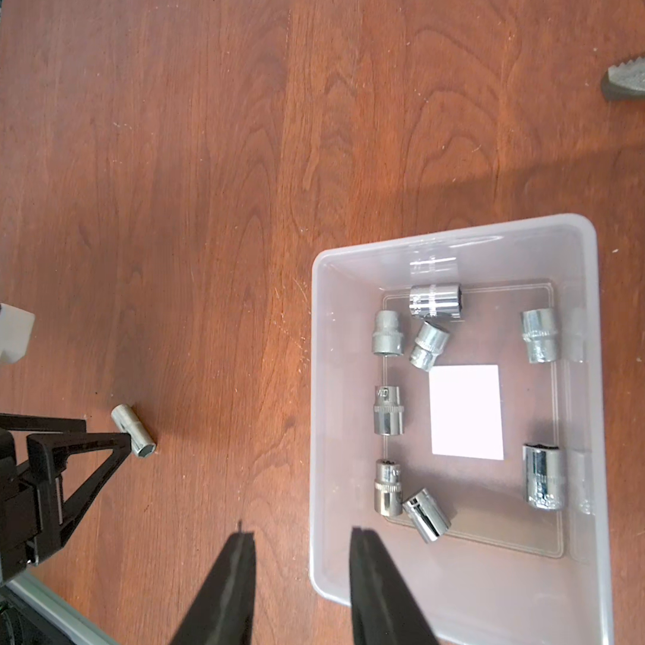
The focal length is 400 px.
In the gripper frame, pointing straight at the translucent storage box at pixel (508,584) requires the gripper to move down.
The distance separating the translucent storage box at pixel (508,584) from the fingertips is 16 centimetres.
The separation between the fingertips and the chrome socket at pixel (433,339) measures 15 centimetres.
